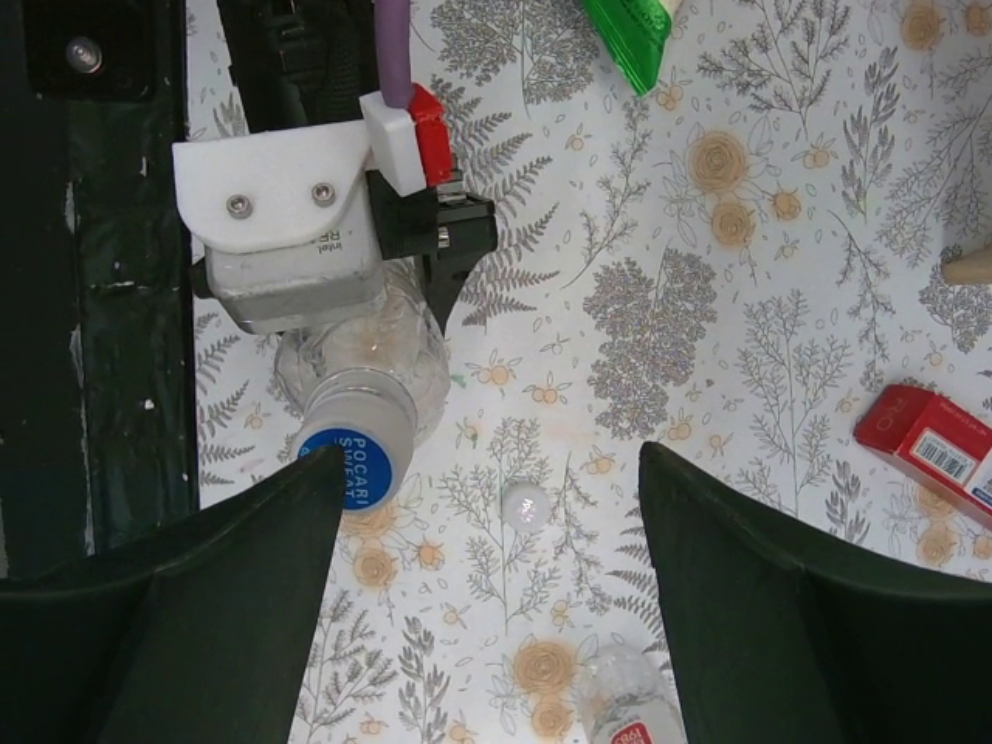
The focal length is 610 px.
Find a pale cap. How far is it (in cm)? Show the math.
Position in the image: (526, 504)
Edges: (526, 481), (526, 532)
Size in pixels = 532 - 481 = 51 px
Actual size ≈ 3.5 cm
Distance from the camera = focal length · actual size / size in pixels = 610 · 3.5 / 51 = 41.9 cm
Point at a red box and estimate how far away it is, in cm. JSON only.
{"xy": [935, 440], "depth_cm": 38.7}
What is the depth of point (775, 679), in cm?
7.7
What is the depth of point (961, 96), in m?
0.402
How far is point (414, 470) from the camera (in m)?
0.407
